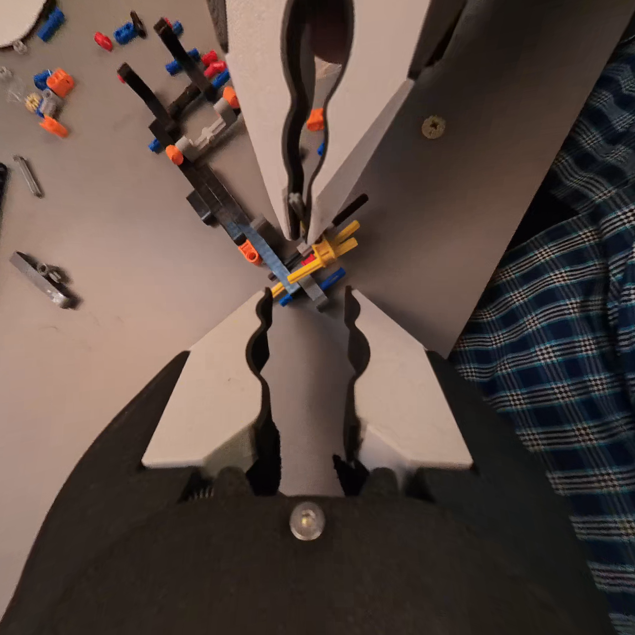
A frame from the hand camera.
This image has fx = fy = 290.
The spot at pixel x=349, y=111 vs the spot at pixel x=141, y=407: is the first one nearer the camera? no
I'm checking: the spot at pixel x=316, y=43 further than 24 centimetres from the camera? no
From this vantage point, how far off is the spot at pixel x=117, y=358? 18 centimetres
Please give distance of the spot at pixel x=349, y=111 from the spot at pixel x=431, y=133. 10 centimetres
